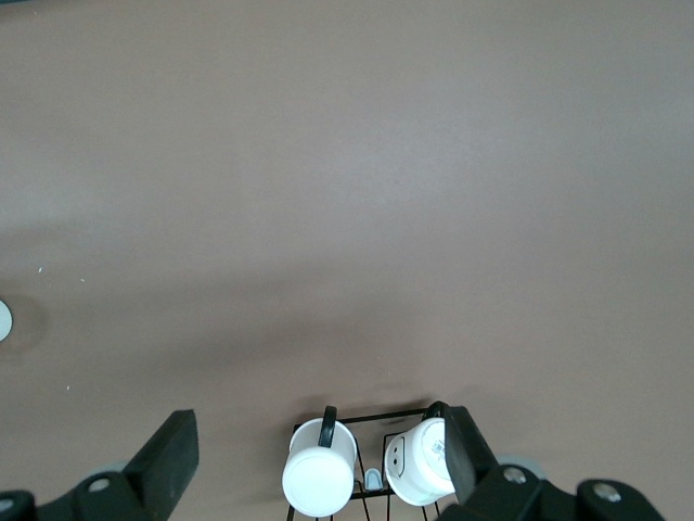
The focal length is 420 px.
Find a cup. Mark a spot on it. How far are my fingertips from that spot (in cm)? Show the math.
Where the fingertips would meet: at (322, 415), depth: about 16.4 cm
Cup: at (319, 469), depth: about 49.5 cm
Ahead = object depth - fingertip depth = 49.5 - 16.4 = 33.1 cm
Right of the fingertips: about -2.5 cm
Down from the fingertips: about 18.6 cm
Straight-line distance = sqrt(ahead^2 + right^2 + down^2) = sqrt(33.1^2 + (-2.5)^2 + 18.6^2) = 38.1 cm
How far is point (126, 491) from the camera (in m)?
0.102
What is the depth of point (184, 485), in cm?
13.8
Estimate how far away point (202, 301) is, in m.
0.631
